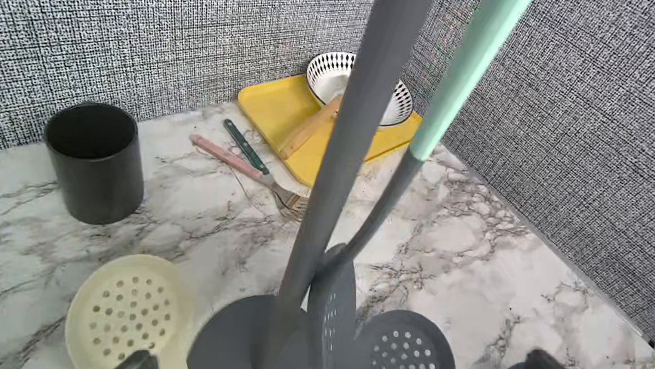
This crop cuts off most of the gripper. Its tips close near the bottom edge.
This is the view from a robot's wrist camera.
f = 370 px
**Determine if the end effector, advanced 420 millimetres along its pointing direction, would still be short of the cup at pixel (93, 134).
A) No
B) Yes**
A)

**Is the cup at pixel (93, 134) sitting left or right of the fingertips?
A) right
B) left**
B)

